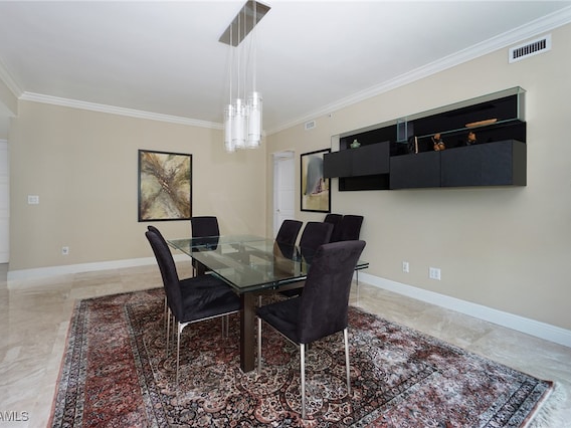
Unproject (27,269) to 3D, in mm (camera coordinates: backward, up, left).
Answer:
(-4193, -829, 3833)

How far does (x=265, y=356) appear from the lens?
85.0 inches

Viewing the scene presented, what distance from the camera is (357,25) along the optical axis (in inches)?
99.9

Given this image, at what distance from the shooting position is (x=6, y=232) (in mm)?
5139

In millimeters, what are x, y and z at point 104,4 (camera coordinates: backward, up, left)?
(-2246, 1660, 1438)

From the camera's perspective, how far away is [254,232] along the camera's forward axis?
625 centimetres

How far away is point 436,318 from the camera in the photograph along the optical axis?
290 cm

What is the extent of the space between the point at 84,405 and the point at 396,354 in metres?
2.08

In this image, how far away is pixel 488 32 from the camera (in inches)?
105

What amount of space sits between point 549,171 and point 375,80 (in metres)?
2.10

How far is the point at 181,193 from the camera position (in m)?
5.38

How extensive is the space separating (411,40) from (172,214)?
4.50m

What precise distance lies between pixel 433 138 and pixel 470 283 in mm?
1598

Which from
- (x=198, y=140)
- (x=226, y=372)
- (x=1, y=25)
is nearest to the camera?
(x=226, y=372)

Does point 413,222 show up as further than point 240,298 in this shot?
Yes

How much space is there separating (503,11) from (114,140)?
526 centimetres

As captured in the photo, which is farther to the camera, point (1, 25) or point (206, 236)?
point (206, 236)

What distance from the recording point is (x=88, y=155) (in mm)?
4607

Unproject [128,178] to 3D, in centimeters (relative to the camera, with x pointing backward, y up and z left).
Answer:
(-492, 62, 273)

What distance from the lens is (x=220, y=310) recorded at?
6.56 ft

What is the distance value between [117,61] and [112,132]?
1.93 metres

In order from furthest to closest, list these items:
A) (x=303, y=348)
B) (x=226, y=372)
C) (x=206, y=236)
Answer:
(x=206, y=236), (x=226, y=372), (x=303, y=348)

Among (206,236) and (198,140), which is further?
(198,140)
